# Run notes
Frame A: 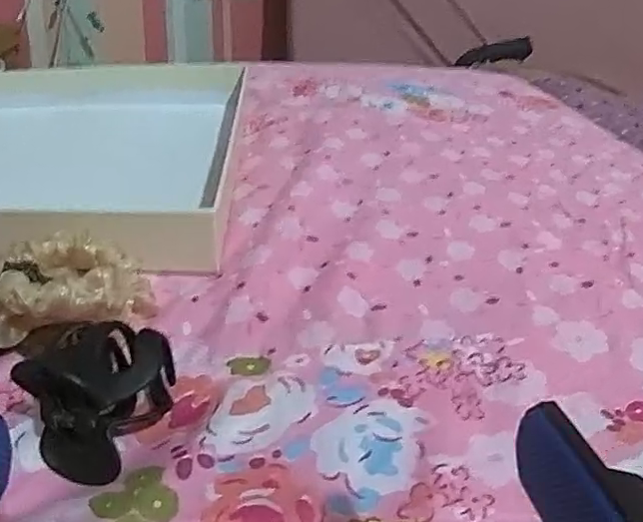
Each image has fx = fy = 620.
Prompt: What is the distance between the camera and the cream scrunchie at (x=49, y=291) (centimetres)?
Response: 21.0

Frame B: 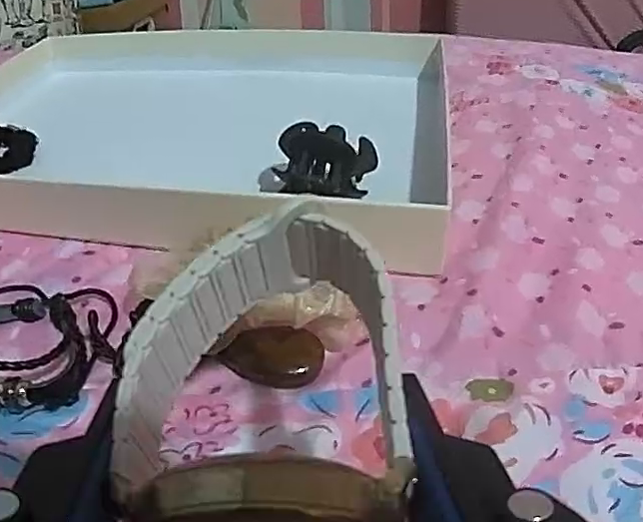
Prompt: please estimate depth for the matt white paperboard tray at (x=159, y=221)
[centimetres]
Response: 26.0

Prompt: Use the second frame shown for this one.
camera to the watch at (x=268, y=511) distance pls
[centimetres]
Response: 7.9

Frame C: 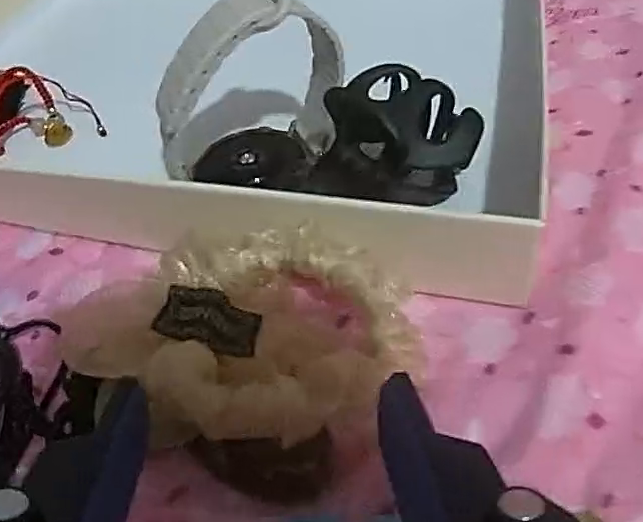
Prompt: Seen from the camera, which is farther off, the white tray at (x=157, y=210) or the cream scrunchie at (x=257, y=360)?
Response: white tray

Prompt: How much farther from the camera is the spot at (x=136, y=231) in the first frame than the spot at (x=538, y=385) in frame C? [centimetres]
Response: 11.8

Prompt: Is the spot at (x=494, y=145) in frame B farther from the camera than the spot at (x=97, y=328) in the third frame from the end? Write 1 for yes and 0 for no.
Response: 1

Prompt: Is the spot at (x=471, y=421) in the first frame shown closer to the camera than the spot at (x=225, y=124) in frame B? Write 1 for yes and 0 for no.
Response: 1

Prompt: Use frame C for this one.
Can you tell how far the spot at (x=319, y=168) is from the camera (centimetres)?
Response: 19.2

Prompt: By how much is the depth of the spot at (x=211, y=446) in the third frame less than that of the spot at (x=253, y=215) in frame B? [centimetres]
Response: 10.1

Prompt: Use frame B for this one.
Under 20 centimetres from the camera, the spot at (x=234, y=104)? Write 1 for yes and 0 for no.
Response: 0

